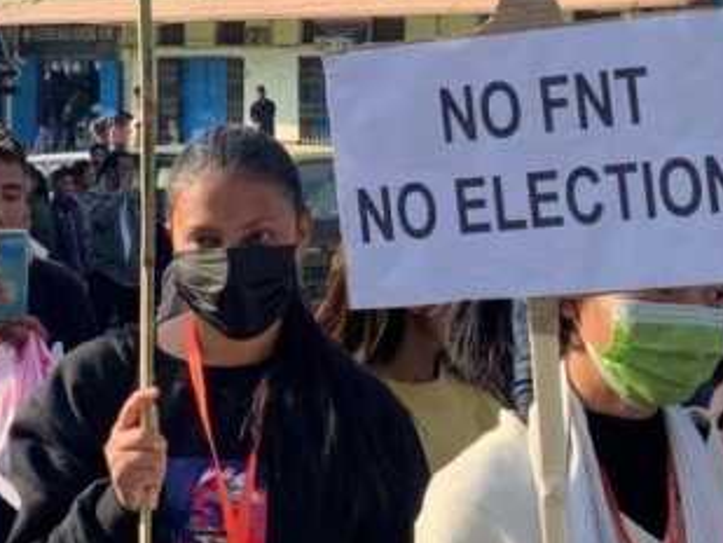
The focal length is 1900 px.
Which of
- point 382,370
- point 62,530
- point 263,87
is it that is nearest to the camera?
point 62,530

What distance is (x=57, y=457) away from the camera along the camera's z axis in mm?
3276

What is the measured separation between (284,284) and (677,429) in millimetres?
883

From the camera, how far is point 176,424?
321 centimetres

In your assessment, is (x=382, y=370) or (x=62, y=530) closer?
(x=62, y=530)

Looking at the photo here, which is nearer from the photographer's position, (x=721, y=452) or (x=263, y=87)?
(x=721, y=452)

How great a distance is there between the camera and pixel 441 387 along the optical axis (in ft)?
12.6

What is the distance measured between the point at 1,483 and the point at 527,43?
204 centimetres

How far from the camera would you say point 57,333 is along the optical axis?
4.52m

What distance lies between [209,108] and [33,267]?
2802 centimetres

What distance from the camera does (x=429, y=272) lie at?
7.95ft

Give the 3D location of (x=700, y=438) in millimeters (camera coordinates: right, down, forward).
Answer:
(437, 217, 2553)

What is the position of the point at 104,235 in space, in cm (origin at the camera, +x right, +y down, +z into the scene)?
(-159, -22, 1168)

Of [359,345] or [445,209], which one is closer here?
[445,209]

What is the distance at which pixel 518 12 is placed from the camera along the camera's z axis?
2.44 m

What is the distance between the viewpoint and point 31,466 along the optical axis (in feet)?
10.8

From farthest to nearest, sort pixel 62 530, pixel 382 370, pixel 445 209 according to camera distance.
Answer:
1. pixel 382 370
2. pixel 62 530
3. pixel 445 209

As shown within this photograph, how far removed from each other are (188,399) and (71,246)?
8.20 m

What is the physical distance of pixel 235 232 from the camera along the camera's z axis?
3.24 m

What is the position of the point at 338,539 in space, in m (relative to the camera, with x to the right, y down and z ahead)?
(-0.04, 0.43, 3.08)

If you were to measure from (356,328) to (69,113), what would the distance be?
98.8 feet

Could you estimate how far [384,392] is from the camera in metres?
3.24

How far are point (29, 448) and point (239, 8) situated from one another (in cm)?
2790
